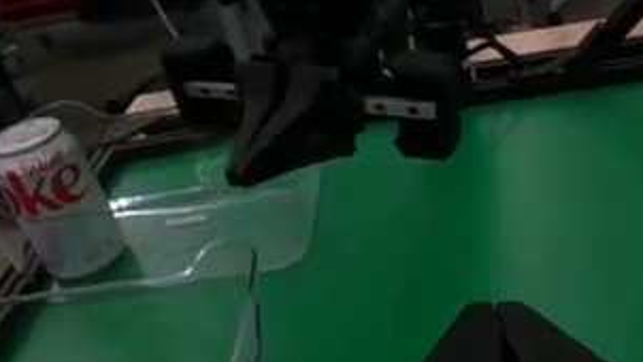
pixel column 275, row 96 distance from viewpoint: 0.392 m
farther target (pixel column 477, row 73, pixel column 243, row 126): pixel column 477, row 73
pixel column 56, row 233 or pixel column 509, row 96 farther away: pixel column 509, row 96
